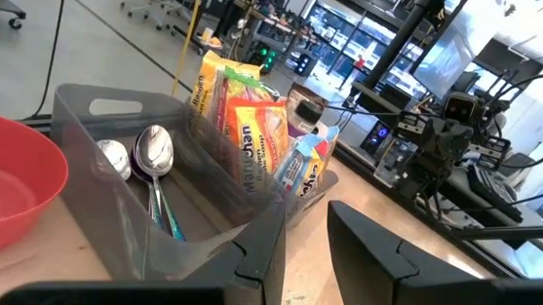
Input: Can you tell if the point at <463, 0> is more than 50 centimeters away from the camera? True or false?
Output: true
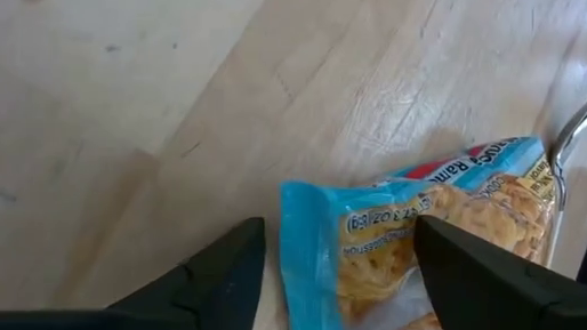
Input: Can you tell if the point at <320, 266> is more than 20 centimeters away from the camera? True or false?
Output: false
